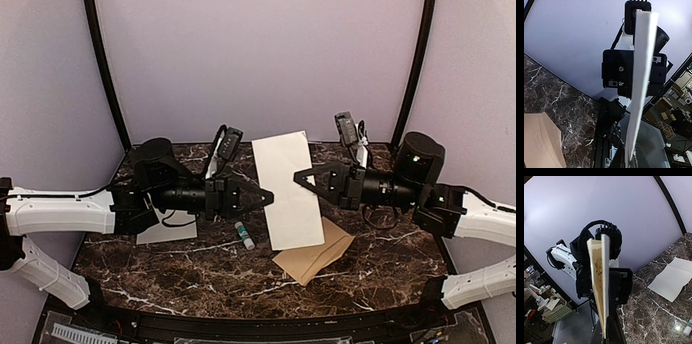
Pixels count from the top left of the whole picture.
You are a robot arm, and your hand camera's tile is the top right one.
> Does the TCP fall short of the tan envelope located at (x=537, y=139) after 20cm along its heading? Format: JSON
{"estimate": false}
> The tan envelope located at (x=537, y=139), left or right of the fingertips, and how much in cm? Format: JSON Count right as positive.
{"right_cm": -28.1}
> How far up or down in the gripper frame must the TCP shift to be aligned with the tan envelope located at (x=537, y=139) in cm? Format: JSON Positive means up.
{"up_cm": -18.6}
